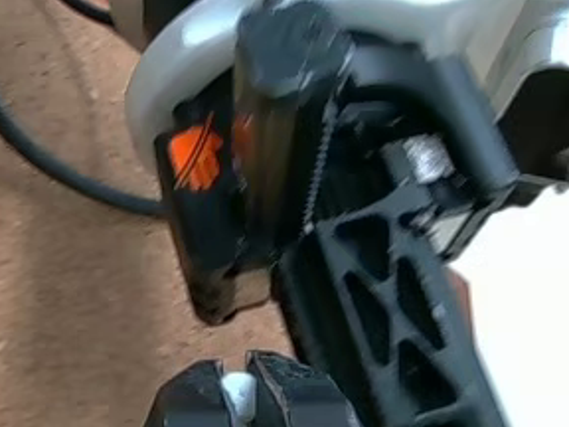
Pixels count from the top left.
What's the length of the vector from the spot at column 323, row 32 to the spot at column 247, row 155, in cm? 2.0 centimetres
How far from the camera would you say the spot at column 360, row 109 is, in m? It's about 0.141 metres away.
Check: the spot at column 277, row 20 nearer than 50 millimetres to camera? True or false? false
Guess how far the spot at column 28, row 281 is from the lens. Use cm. Its depth is about 19.2 centimetres.
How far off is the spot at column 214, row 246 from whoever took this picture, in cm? Roughly 13.1 centimetres from the viewpoint.
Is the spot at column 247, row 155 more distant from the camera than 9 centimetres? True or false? true
